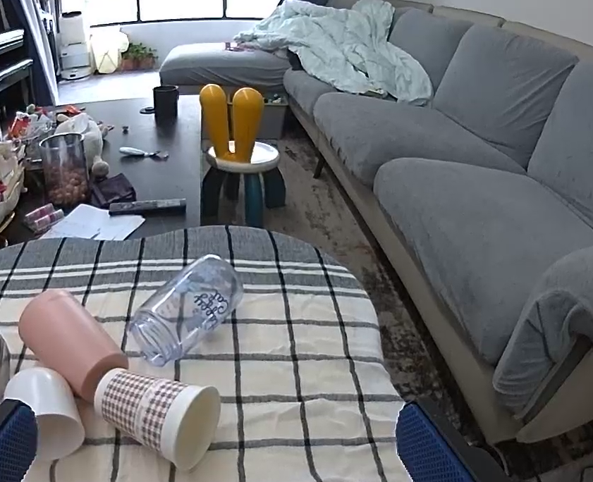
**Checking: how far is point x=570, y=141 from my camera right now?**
~116 centimetres.

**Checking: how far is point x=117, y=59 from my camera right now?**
~412 centimetres.

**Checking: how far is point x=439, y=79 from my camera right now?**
~192 centimetres.

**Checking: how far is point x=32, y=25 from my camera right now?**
~257 centimetres.

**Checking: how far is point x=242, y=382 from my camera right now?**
~40 centimetres.

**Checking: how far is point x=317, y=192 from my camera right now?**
~187 centimetres.

